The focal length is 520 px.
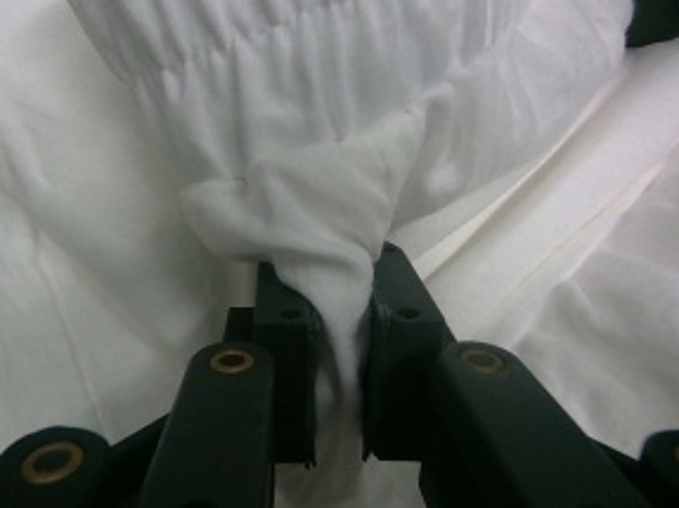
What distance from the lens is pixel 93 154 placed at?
120 millimetres

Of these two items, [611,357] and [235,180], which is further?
[611,357]

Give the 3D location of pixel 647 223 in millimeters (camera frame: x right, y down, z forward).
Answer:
(89, -9, 161)

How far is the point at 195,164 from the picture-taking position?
0.09 meters

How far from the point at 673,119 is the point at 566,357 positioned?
3.39 inches

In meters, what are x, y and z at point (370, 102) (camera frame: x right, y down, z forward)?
(0.005, -0.029, 0.099)

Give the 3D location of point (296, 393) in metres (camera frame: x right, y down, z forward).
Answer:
(-0.007, 0.022, 0.079)

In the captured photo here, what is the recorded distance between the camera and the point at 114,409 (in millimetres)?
115

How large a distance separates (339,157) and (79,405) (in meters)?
0.08

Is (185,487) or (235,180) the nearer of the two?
(185,487)

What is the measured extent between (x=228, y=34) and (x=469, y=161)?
0.06 meters

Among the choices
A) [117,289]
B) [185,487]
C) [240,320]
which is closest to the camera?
[185,487]

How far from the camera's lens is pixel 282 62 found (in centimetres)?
9.1

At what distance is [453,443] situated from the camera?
0.223 feet

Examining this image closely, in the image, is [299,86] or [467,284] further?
[467,284]

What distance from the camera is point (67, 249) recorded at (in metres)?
0.12

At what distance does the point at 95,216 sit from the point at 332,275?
0.06m

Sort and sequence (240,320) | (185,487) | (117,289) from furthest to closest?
1. (117,289)
2. (240,320)
3. (185,487)

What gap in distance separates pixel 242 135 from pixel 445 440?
0.199 ft

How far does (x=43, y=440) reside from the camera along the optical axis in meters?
0.06

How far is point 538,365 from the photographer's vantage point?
0.13m

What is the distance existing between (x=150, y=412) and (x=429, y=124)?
90 millimetres

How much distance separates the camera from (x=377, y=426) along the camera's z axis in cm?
8.1
